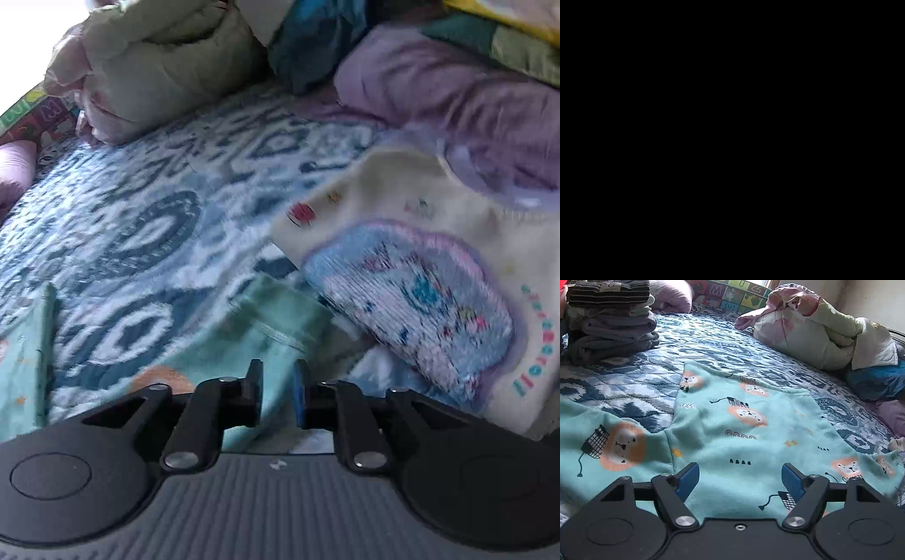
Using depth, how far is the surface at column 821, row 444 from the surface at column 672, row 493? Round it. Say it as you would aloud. twenty-nine centimetres
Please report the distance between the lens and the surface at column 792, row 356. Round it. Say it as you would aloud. ninety centimetres
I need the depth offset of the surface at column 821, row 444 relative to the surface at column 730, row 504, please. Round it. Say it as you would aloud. fourteen centimetres
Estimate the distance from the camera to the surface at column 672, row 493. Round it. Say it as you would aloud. eight centimetres
